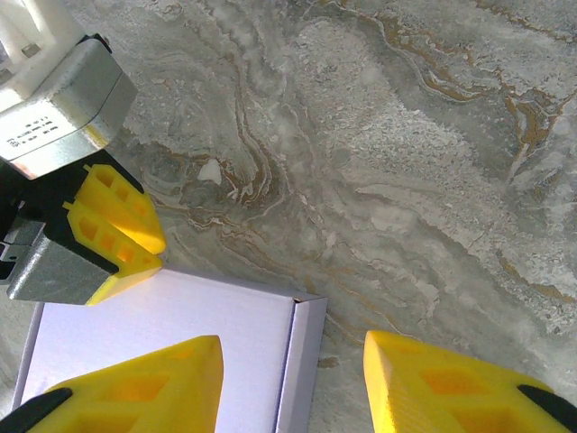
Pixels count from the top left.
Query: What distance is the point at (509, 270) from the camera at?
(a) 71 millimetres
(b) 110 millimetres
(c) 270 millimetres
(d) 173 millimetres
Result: d
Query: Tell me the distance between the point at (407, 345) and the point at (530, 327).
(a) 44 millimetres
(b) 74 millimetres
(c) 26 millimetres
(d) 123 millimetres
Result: d
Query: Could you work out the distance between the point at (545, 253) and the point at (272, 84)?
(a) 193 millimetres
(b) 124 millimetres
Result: a
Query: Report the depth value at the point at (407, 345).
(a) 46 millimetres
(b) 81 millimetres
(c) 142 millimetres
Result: b
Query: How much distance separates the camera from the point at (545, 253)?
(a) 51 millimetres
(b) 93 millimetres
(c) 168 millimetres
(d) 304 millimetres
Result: c
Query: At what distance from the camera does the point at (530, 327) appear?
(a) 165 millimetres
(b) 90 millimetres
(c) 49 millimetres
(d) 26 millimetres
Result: a
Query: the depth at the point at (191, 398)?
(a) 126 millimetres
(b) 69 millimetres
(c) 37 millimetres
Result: b
